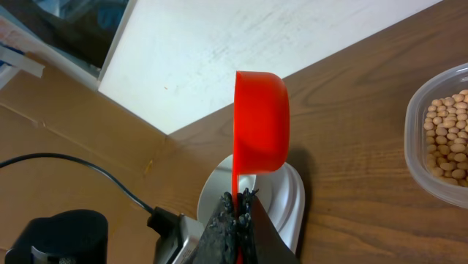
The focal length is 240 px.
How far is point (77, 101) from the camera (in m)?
0.933
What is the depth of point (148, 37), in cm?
61.2
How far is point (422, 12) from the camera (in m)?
0.351
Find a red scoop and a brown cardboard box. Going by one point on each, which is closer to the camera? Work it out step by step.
Red scoop: pixel (261, 121), depth: about 9.4 cm
Brown cardboard box: pixel (59, 125), depth: about 88.3 cm
Comparison: 9.4 < 88.3
Closer to the camera: red scoop
